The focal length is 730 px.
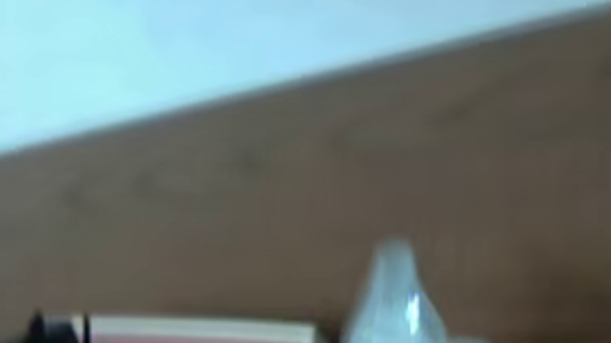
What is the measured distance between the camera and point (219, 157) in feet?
2.252

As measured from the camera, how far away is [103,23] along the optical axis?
29.20 inches

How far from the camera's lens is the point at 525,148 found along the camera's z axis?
514 mm

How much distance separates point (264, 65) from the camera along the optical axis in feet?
2.409

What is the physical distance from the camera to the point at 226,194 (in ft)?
2.099

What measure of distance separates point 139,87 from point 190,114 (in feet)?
0.233

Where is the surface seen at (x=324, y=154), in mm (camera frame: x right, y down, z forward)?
(18, -15, 618)

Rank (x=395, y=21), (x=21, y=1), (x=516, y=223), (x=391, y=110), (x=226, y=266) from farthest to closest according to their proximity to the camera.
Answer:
(x=21, y=1)
(x=395, y=21)
(x=391, y=110)
(x=226, y=266)
(x=516, y=223)

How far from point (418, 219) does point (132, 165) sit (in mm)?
333

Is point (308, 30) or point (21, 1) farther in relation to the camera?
point (21, 1)

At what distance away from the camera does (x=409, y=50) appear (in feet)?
2.195

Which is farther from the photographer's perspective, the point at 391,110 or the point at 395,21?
the point at 395,21

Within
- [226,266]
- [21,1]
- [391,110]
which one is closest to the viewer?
[226,266]

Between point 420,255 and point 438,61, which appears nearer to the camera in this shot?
point 420,255

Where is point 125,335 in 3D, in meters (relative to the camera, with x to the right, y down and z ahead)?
(-0.102, 0.095, 0.456)

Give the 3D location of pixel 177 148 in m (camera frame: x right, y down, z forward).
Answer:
(-0.119, -0.024, 0.728)

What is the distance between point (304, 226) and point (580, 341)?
0.781 ft

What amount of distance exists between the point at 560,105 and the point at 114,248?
1.286 feet

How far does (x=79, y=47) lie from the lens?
773mm

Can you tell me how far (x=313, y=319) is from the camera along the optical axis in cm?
49.9

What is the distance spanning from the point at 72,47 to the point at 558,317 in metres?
0.566

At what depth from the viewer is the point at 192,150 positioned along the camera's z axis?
71.5cm

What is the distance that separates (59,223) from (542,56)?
0.469 m
